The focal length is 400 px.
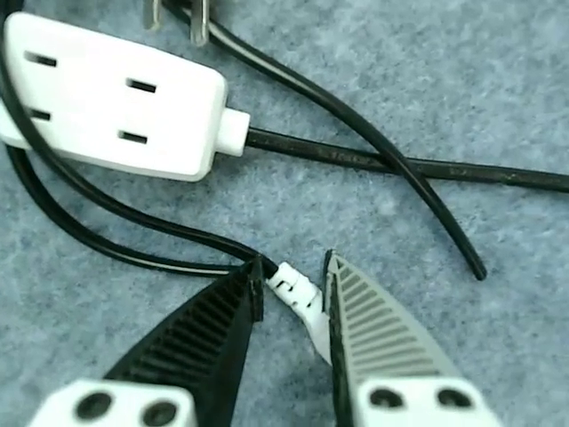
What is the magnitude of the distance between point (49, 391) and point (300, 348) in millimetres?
83

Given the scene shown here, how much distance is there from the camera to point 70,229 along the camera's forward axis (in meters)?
0.117

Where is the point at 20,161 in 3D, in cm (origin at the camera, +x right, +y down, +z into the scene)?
(-7.2, -1.4, 11.1)

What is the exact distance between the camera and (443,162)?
0.118 m

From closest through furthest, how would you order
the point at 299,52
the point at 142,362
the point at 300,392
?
the point at 142,362, the point at 299,52, the point at 300,392

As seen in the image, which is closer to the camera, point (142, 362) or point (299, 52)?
point (142, 362)

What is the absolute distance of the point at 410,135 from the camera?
0.118 meters

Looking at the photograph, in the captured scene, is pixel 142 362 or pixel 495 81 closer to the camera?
pixel 142 362

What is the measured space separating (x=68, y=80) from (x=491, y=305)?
0.137m

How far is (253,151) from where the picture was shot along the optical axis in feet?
0.383

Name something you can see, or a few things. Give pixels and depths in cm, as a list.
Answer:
- white socket block (116, 107): 9.4 cm
- white plug (300, 298): 12.3 cm

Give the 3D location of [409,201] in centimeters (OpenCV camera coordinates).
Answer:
(3.8, -0.4, 12.3)

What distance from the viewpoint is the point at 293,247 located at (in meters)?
0.124

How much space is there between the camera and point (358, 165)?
0.383 feet

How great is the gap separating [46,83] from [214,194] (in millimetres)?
49

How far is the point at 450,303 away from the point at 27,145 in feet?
0.423

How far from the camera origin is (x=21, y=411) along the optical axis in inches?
5.22

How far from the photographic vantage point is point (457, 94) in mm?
116
